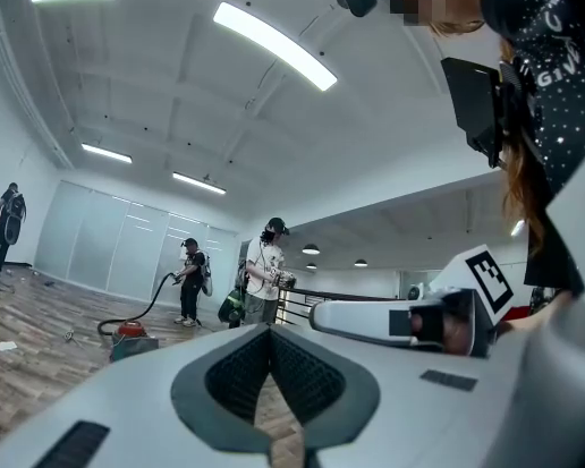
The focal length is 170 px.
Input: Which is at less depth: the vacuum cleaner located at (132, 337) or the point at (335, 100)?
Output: The vacuum cleaner located at (132, 337)
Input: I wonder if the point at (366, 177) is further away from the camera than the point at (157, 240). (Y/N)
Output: N
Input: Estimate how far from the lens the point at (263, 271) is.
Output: 1.49 m
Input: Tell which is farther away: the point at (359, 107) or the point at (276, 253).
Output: The point at (359, 107)
